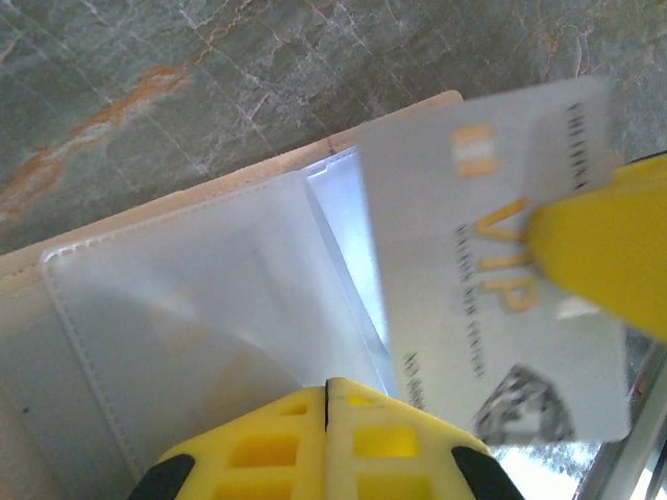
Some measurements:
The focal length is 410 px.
Aligning the claw with the open card holder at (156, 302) in the tool frame takes 0.036 meters to the left and 0.026 meters up.
The horizontal offset in the image from the tool tip to the credit card is 0.032 meters to the right.
The approach-axis offset between the TCP and the credit card is 0.017 meters.
The distance between the lens and the open card holder is 0.083 meters.
